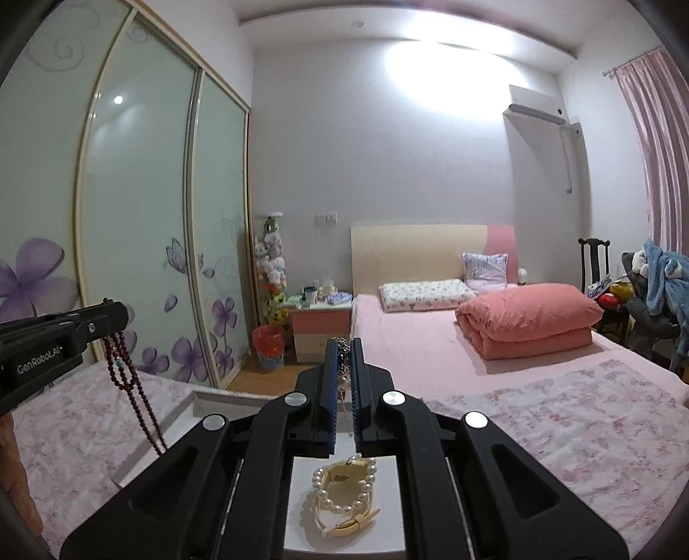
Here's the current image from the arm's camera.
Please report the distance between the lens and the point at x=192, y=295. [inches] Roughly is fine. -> Looks like 56 in.
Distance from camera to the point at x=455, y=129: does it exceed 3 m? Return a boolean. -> False
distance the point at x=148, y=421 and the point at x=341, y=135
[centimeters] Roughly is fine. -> Somewhere around 232 cm.
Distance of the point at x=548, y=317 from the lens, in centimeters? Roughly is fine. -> The depth is 90 cm.
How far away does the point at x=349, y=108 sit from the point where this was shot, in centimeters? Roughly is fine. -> The camera is 201 cm from the point at x=349, y=108.
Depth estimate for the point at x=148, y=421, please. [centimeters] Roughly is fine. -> Somewhere near 27 cm.
